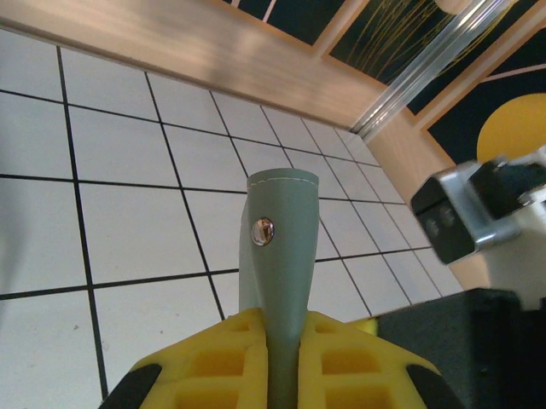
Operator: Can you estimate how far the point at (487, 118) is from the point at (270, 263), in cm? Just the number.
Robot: 71.5
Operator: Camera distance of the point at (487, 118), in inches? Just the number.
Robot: 25.0
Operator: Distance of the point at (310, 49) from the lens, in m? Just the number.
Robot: 0.575
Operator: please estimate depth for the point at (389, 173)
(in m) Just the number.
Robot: 0.776
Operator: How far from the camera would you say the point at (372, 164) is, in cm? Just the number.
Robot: 71.2
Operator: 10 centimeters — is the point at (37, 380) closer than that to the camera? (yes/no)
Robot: no
